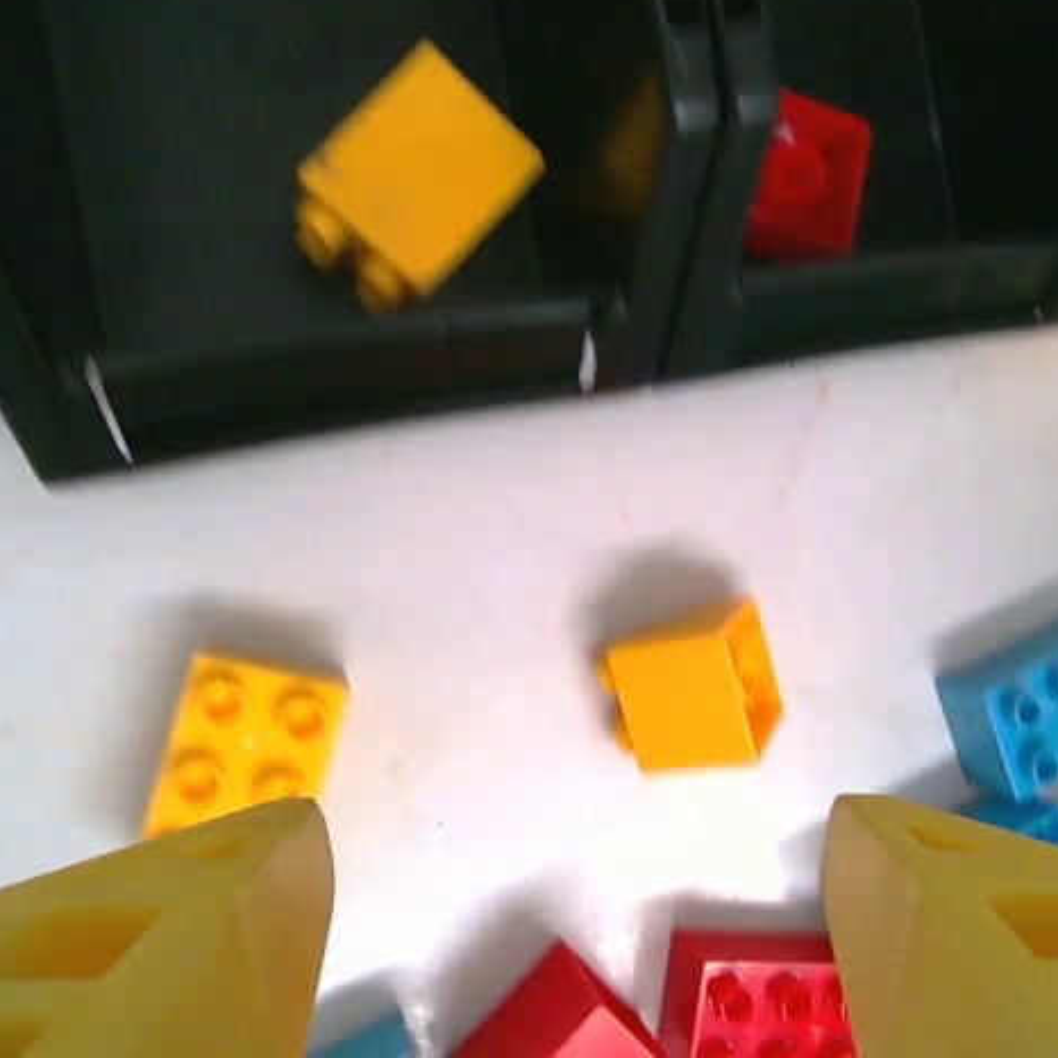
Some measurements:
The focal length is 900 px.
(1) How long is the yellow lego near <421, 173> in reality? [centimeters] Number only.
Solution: 5.0
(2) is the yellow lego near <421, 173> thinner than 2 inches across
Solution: Yes.
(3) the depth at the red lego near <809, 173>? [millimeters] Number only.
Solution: 209
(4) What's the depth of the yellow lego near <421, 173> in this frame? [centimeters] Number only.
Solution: 17.5
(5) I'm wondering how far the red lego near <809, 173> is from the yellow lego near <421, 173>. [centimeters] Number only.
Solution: 9.4
